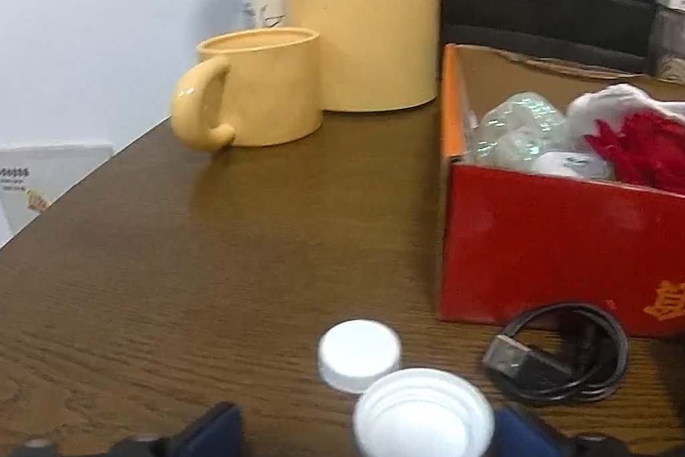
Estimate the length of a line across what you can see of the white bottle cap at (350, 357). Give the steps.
Actual size ~ 3.2 cm
Opposite edges: (321, 377), (392, 330)
Apparent size = sqrt((392 - 321)**2 + (377 - 330)**2) = 85 px
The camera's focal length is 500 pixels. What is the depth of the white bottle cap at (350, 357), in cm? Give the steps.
Distance from the camera = focal length * actual size / apparent size = 500 * 3.2 / 85 = 18.8 cm
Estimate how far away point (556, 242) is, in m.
0.17
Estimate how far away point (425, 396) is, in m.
0.15
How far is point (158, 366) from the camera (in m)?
0.19
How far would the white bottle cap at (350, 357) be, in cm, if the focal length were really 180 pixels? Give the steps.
Distance from the camera = focal length * actual size / apparent size = 180 * 3.2 / 85 = 6.8 cm
